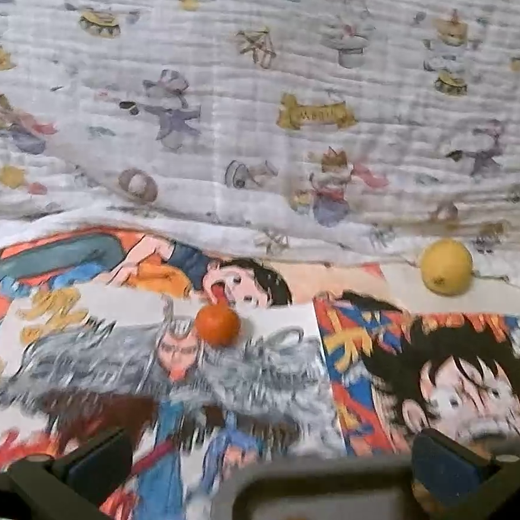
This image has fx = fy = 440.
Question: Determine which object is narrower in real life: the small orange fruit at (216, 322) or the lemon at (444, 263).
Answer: the small orange fruit

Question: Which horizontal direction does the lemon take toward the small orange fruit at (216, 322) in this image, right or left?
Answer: left

